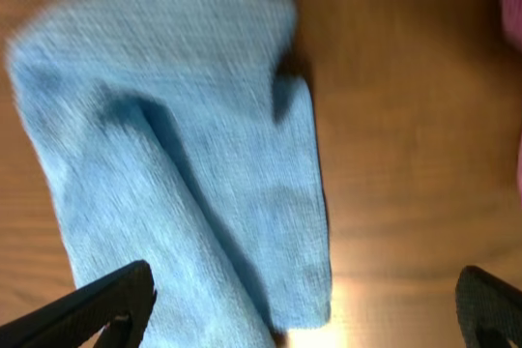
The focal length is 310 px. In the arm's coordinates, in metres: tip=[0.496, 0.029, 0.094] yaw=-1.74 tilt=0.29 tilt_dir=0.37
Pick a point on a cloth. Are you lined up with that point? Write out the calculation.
Cloth: pixel (170, 129)
Going straight down, the gripper lands at: (327, 200)
Offset right in the picture ≈ -0.102 m
Offset up in the picture ≈ 0.042 m
Picture right, in the arm's axes = (cos(yaw), sin(yaw)) = (cos(-1.74), sin(-1.74)) = (-0.168, -0.986)
Picture up, in the arm's axes = (-sin(yaw), cos(yaw)) = (0.986, -0.168)
Move = offset right × picture right + offset up × picture up = -0.102 × (-0.168, -0.986) + 0.042 × (0.986, -0.168) = (0.059, 0.094) m
New position = tip + move = (0.496, 0.029) + (0.059, 0.094) = (0.555, 0.123) m
Length of the move = √(0.059² + 0.094²) = 0.111 m
Lined up (within 0.02 m)? 0.111 ≥ 0.02, so no
